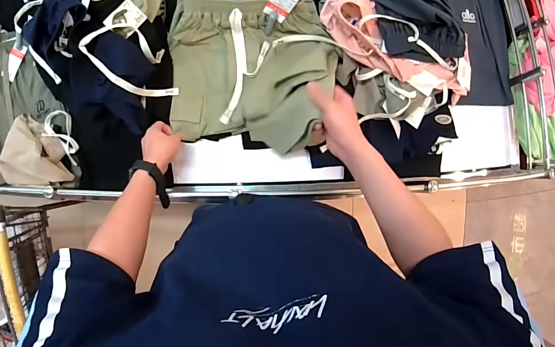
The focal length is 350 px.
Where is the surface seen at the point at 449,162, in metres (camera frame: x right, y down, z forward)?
(0.420, -0.015, 0.770)

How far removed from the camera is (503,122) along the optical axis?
781 mm

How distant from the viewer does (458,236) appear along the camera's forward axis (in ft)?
5.20

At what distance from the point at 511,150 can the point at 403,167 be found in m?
0.37

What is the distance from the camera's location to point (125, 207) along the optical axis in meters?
0.47

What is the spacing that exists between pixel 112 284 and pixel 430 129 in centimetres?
69.6

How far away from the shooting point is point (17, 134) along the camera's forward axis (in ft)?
1.98

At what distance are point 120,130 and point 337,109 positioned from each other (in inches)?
16.34

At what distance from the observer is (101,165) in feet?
2.12

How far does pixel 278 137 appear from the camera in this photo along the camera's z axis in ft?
2.13

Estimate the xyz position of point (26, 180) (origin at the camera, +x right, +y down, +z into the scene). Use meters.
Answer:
(-0.563, 0.032, 0.643)

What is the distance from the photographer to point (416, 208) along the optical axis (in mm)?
454

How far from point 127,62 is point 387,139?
0.56 metres

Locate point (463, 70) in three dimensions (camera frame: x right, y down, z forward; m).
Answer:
(0.439, -0.217, 0.698)

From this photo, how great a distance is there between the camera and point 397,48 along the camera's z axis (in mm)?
623

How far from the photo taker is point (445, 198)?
1.57 meters

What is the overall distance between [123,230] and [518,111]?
99.2 cm

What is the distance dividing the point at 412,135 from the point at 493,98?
0.29 metres
